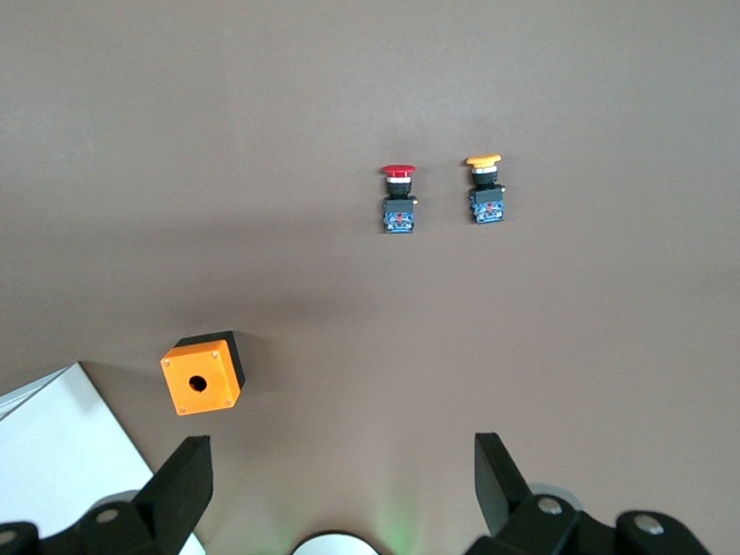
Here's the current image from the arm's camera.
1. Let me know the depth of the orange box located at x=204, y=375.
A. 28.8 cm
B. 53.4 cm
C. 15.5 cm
B
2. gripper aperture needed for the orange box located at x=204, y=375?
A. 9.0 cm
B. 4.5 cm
A
